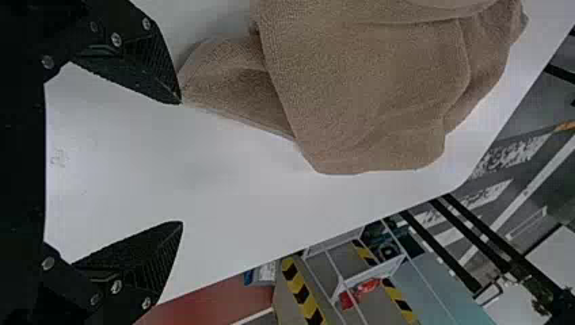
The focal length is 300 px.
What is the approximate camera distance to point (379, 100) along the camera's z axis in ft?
0.977

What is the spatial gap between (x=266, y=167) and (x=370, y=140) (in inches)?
4.90

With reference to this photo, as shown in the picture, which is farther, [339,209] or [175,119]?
[339,209]

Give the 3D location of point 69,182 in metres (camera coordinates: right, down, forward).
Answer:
(-0.191, 0.018, 0.251)

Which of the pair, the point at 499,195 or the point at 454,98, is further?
the point at 499,195

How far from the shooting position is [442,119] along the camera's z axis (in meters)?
0.305

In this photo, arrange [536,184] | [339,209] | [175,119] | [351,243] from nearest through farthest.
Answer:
[175,119] < [339,209] < [351,243] < [536,184]

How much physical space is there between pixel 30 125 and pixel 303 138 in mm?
212

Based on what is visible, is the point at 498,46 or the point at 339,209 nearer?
the point at 498,46

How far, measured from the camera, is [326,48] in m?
0.245

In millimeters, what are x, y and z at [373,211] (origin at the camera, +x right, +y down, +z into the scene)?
(159, 99, 571)

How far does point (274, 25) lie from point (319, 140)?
0.116 metres

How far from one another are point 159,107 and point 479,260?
25.449ft

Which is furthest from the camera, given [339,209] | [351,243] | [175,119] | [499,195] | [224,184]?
[499,195]

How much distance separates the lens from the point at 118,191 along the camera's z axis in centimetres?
27.9

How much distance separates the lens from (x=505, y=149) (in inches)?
123.17

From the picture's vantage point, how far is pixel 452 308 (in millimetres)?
2259

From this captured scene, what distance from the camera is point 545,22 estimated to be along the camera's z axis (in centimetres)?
43.2

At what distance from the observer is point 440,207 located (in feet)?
7.248

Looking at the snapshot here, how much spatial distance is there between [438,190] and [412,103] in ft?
1.411

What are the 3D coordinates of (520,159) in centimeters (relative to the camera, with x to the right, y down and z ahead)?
(278.1, -2.7, 355.6)

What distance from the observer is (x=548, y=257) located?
7.051 meters

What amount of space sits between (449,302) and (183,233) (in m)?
2.579
